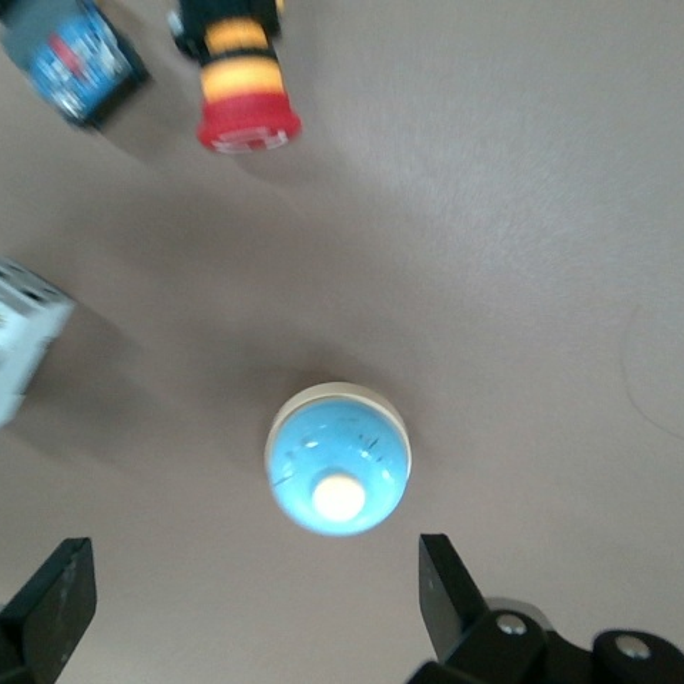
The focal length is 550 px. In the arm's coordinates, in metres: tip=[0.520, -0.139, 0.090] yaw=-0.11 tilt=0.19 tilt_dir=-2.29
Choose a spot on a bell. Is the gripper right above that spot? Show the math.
Bell: at (338, 458)
Spot straight below the gripper: (280, 451)
Gap right in the picture ≈ 0.023 m
Gap up in the picture ≈ 0.002 m
Picture right, in the arm's axes = (cos(yaw), sin(yaw)) = (cos(-0.11), sin(-0.11)) = (0.994, -0.110)
Picture up, in the arm's axes = (-sin(yaw), cos(yaw)) = (0.110, 0.994)
Move = gap right × picture right + gap up × picture up = 0.023 × (0.994, -0.110) + 0.002 × (0.110, 0.994) = (0.023, -0.001) m
New position = tip + move = (0.520, -0.139) + (0.023, -0.001) = (0.543, -0.140) m
Distance to move = √(0.023² + (-0.001)²) = 0.023 m
Lined up (within 0.02 m)? 0.023 ≥ 0.02, so no
